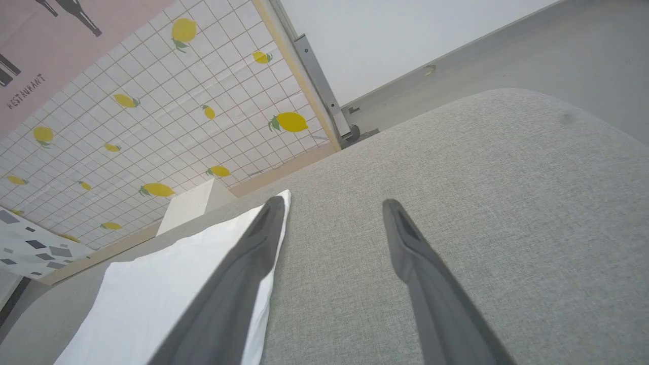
closer to camera: the white box at column 195, row 203 or pixel column 305, row 333? Answer: pixel column 305, row 333
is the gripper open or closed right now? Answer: open
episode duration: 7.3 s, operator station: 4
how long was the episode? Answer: 7.3 s
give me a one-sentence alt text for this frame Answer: A gripper over a grey fabric-like surface with a white cloth on the left and a lemon-print panel behind.
I'd like the distance from the camera to the lemon-patterned wall at column 152, row 126. Answer: 784 mm
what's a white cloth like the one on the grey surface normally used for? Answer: wiping or covering things
